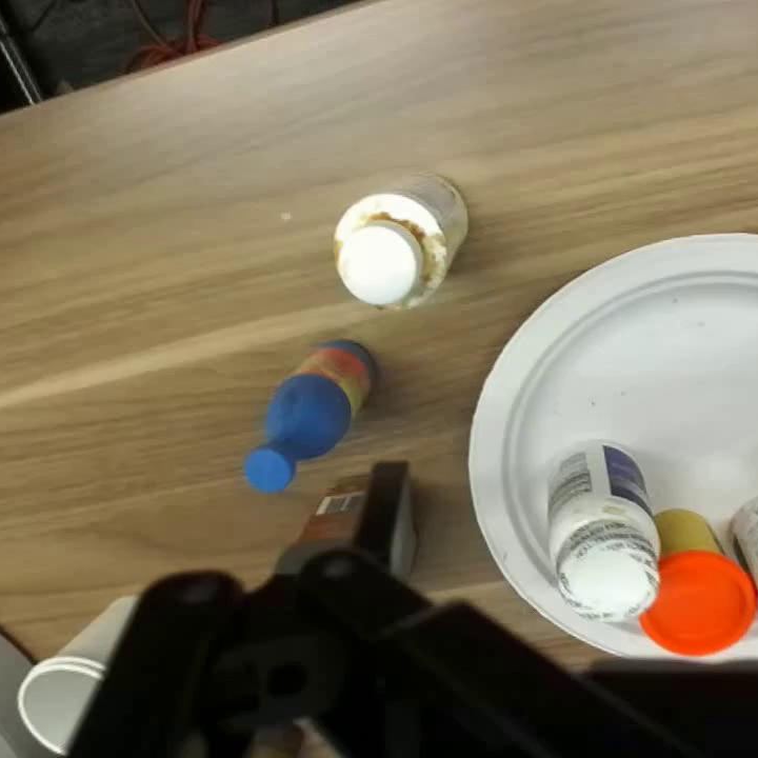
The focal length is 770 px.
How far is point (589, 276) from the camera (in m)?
0.328
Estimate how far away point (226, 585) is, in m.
0.110
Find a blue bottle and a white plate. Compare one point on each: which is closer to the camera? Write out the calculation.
Blue bottle: pixel (317, 401), depth ≈ 30.4 cm
White plate: pixel (729, 330), depth ≈ 34.6 cm
Depths: 30.4 < 34.6
Answer: blue bottle
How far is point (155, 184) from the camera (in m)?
0.352
